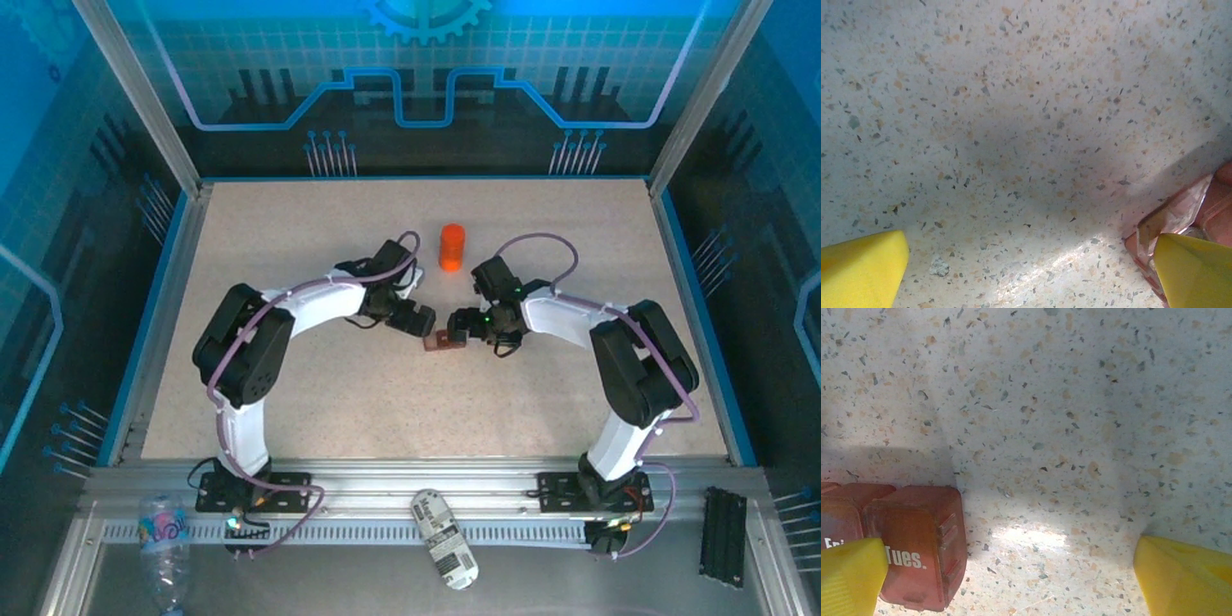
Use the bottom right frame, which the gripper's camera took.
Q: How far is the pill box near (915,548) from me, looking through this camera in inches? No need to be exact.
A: 4 inches
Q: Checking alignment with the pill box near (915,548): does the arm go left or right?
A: Left
